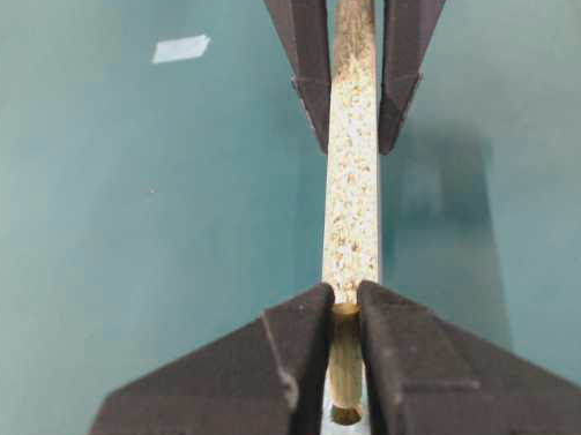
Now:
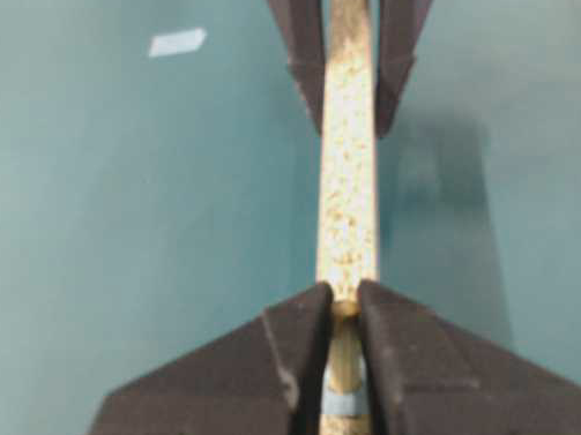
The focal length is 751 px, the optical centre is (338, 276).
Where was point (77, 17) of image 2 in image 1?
[80, 21]
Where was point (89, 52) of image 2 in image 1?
[91, 57]
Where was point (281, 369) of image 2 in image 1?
on the gripper
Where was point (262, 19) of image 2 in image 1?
[266, 26]
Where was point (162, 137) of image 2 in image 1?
[163, 147]
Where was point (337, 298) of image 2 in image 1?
moved
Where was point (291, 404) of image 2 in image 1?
on the gripper
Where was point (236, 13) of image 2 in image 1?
[239, 20]
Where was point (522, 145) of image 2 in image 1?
[527, 162]
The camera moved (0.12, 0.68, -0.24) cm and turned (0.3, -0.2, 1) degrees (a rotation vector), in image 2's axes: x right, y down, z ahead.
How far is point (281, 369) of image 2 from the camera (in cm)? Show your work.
Match in image 1: it moves with the camera, so can't triangulate
Depth by eye ≈ 10.2 cm
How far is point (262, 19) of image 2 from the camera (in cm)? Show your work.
Match in image 1: (266, 26)
Lens distortion: small
Without the rotation = (266, 26) rotated by (-0.3, 0.2, -1) degrees = (264, 32)
Parallax in y = 32 - 19 = 13 px
Pixels from centre = 32 - 276 = -244 px
Depth = (focal length × move down - pixels from centre × move ahead) / parallax = (751 × 0.68 - (-244) × (-0.24)) / 13 = (510.68 - 58.56) / 13 = 452.12 / 13 = 34.8 cm
